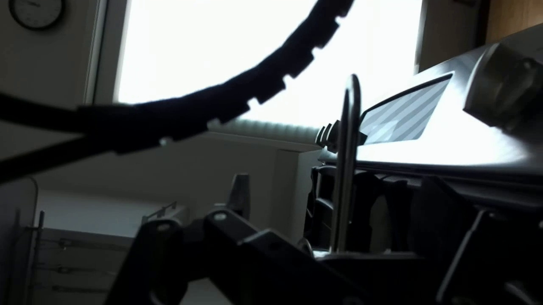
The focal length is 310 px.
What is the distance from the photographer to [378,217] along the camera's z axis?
38.1 cm

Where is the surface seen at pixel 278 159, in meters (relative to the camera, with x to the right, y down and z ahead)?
(0.025, 0.028, 1.576)

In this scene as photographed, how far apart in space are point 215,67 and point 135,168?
65.8 centimetres

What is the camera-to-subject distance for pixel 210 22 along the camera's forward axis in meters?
1.65

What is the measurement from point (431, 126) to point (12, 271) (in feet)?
3.25

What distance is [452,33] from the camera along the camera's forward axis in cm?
169.5

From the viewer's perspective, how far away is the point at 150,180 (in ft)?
5.05

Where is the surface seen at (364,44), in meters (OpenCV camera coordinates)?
(0.492, -0.595, 1.686)

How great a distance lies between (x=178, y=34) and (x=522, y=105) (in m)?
1.69

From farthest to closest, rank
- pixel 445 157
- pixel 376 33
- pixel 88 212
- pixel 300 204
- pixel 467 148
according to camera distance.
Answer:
pixel 376 33 > pixel 300 204 > pixel 88 212 > pixel 445 157 > pixel 467 148

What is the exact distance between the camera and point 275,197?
61.69 inches

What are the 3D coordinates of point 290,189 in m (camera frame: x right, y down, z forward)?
(0.084, 0.178, 1.571)

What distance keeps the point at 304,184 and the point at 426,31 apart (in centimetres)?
111.4

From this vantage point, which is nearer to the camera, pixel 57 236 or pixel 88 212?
pixel 57 236

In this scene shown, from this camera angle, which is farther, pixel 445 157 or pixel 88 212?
pixel 88 212

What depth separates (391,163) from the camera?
38.7cm

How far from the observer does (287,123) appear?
165.2cm

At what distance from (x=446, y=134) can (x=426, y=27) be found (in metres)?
1.68

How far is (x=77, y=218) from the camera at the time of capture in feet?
3.29

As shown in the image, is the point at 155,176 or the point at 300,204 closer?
the point at 300,204

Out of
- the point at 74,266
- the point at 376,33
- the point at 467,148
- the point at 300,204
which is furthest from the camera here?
the point at 376,33

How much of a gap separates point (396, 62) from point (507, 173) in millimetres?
1664

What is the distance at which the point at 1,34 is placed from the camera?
1.53 meters
